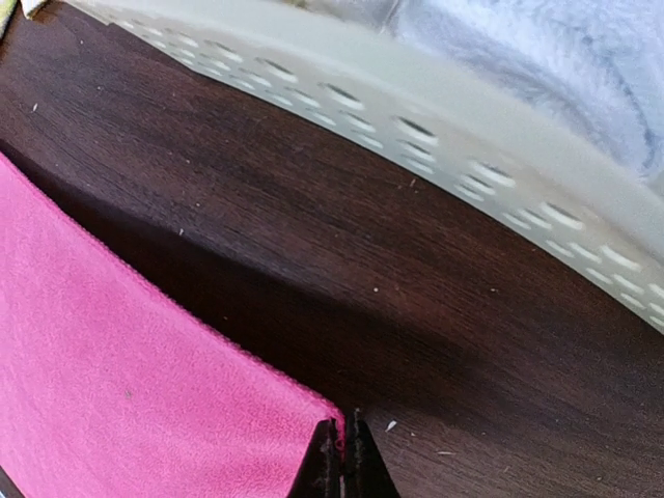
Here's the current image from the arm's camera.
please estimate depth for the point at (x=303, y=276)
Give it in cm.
11.8 cm
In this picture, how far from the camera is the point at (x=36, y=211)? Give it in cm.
14.9 cm
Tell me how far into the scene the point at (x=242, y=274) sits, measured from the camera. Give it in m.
0.123 m
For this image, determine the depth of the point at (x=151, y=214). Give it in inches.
5.2 in
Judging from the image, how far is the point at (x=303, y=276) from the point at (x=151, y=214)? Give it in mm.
71 mm
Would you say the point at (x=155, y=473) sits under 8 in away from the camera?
Yes
